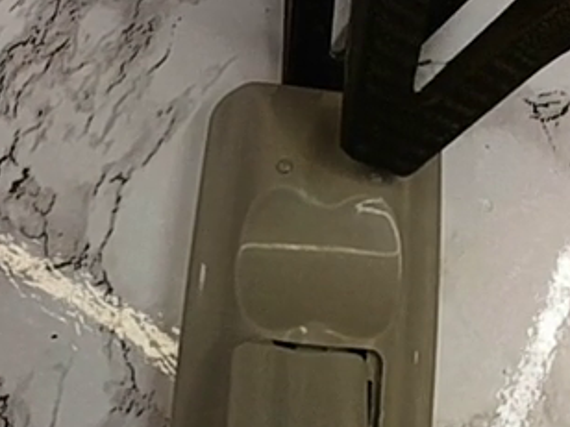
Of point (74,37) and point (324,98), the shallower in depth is point (324,98).
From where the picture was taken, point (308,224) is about 0.113 m away.
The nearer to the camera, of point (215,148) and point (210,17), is point (215,148).
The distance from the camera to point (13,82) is 0.143 m.
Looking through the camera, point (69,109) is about 0.142 m away.
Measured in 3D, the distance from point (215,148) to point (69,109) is 0.042 m.
